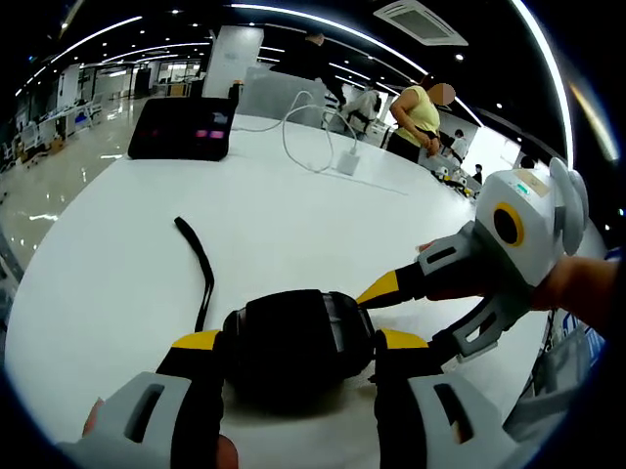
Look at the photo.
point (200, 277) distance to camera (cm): 17.8
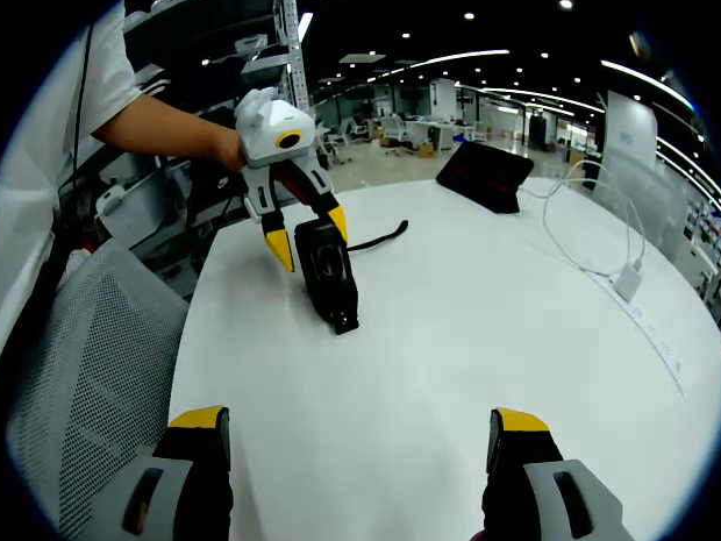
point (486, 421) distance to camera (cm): 14.4
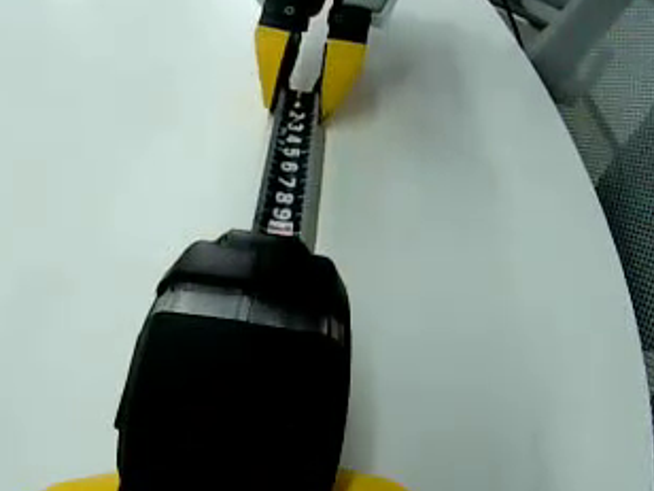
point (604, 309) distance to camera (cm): 20.9
